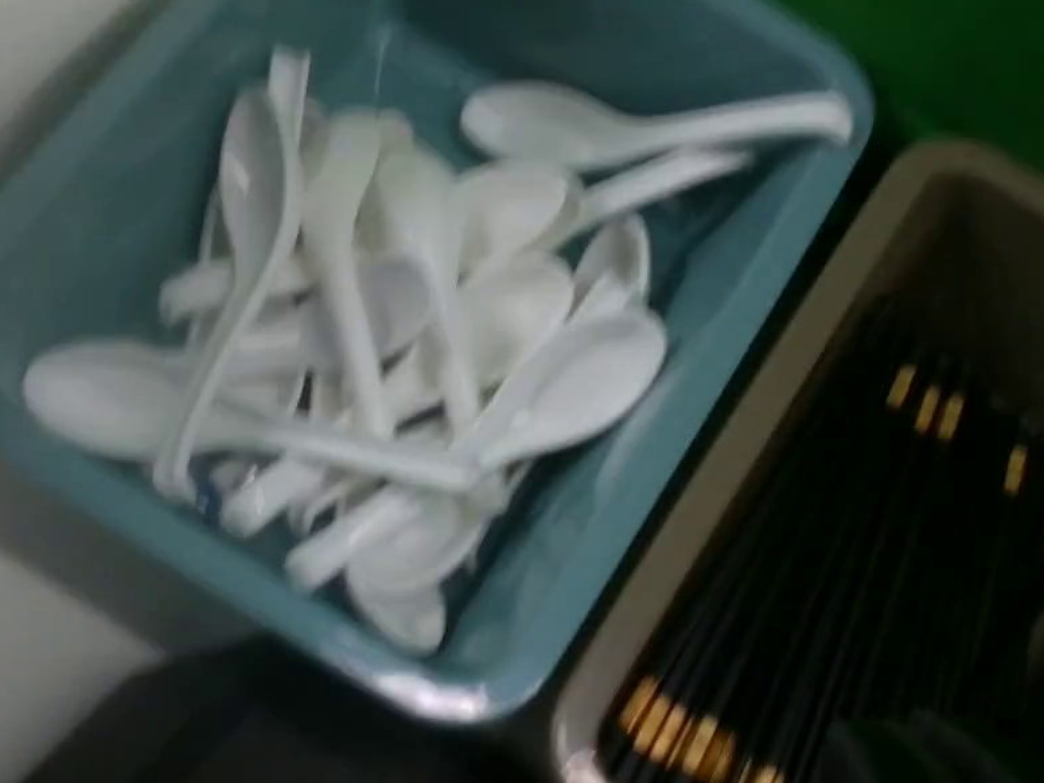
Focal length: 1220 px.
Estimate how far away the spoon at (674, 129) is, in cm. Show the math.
Real size ≈ 15.3 cm
Endpoints: (461, 122), (849, 136)
Size in the image = sqrt((849 - 461)^2 + (136 - 122)^2) = 388 px
Distance from the camera = focal length * real size / size in the image = 1220 * 15.3 / 388 = 48.1 cm
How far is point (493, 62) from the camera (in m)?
0.514
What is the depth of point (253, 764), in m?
0.435
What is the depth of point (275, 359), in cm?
44.5
